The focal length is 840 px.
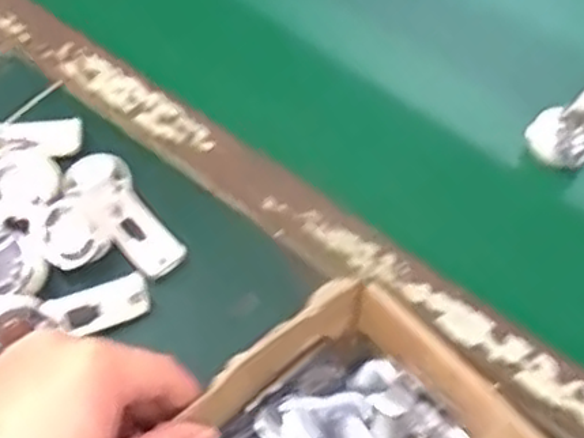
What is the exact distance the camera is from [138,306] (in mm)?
486

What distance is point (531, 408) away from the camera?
0.483 metres

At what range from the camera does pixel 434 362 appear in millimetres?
455

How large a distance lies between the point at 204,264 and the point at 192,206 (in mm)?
42

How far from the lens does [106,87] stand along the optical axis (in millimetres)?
582

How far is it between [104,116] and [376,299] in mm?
236

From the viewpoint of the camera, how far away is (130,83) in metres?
0.584

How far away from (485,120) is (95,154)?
30.5 centimetres

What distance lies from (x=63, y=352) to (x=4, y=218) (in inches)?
6.30

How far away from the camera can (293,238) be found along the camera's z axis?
1.749 ft

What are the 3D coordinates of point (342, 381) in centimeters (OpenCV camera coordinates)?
(2.7, 8.9, 47.3)

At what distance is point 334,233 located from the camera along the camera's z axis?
534 millimetres

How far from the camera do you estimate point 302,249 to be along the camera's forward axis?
20.83 inches

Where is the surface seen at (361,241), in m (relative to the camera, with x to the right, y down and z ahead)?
(0.043, 0.013, 0.533)

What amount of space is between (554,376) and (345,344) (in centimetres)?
12.0

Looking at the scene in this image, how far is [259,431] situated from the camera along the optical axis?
447 millimetres

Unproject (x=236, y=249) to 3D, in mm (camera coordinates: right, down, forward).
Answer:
(-36, 19, 530)
